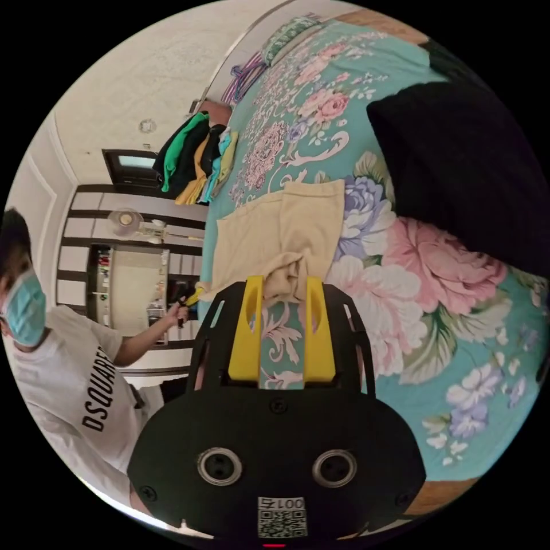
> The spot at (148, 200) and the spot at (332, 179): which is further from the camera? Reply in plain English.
When the spot at (148, 200) and the spot at (332, 179) are compared by camera distance, the farther is the spot at (148, 200).
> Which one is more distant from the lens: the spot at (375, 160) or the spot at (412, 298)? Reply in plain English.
Between the spot at (375, 160) and the spot at (412, 298), the more distant from the lens is the spot at (375, 160).
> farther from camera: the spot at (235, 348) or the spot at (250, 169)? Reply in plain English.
Between the spot at (235, 348) and the spot at (250, 169), the greater distance from the camera belongs to the spot at (250, 169).
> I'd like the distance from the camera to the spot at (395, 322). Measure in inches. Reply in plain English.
The spot at (395, 322) is at a depth of 4.8 inches.
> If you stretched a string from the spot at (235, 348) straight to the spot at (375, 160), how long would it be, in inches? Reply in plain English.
Between the spot at (235, 348) and the spot at (375, 160), the distance is 9.1 inches.
